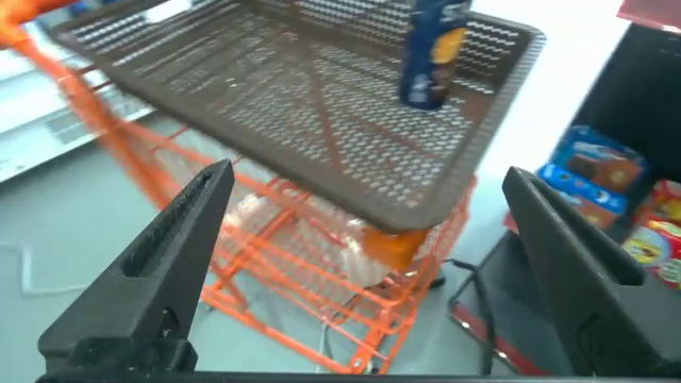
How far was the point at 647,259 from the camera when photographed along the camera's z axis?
58.0 cm

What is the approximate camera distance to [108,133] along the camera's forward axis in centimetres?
44.2

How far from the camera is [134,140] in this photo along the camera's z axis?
0.461 metres

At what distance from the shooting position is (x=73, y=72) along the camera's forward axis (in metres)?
0.392

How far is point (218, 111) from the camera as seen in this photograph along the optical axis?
1.462ft
